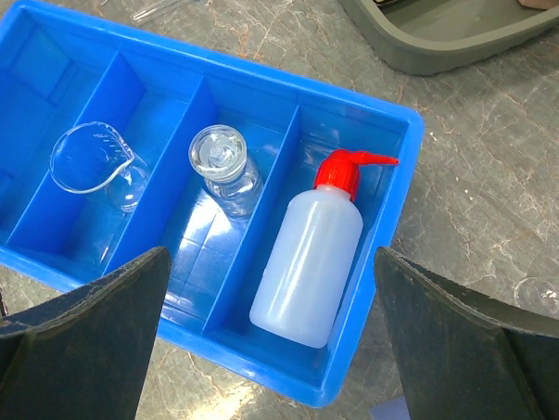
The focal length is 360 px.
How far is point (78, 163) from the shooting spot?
0.995 feet

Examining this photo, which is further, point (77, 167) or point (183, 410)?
point (77, 167)

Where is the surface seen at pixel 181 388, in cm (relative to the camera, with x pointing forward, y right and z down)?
(28.8, -7.9, 14.3)

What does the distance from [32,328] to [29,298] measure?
0.30 meters

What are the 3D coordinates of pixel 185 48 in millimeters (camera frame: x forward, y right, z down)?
(272, -71, -122)

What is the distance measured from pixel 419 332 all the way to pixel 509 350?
41 millimetres

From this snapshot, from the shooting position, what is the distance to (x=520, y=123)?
12.98 inches

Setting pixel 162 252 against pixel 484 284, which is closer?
pixel 162 252

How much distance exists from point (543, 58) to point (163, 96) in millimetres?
368

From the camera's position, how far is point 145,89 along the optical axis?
1.163ft

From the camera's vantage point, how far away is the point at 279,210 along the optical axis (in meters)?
0.32

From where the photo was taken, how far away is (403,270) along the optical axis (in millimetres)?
118

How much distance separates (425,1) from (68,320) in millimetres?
421

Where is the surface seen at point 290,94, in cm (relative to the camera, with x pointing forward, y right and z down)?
(26.8, 0.8, -8.6)

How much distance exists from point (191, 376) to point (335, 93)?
245 millimetres

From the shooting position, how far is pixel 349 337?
211 millimetres

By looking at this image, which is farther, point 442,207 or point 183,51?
point 442,207

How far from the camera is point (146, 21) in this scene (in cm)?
38.9

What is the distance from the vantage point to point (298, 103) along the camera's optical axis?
0.903 ft

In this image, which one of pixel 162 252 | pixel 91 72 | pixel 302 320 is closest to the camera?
pixel 162 252

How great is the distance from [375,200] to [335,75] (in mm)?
148

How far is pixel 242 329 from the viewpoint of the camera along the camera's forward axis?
292 mm

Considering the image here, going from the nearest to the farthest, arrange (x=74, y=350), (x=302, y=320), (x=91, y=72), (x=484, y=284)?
(x=74, y=350), (x=302, y=320), (x=484, y=284), (x=91, y=72)
